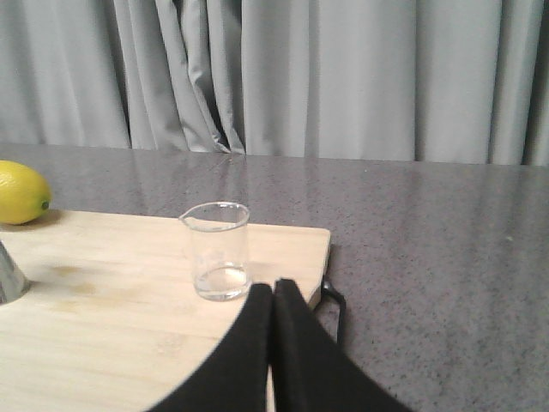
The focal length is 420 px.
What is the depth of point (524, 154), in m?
0.676
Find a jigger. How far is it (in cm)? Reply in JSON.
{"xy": [14, 283], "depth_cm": 31.7}
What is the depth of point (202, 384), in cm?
6.9
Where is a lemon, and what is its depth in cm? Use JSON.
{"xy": [26, 195], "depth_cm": 41.5}
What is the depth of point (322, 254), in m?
0.371
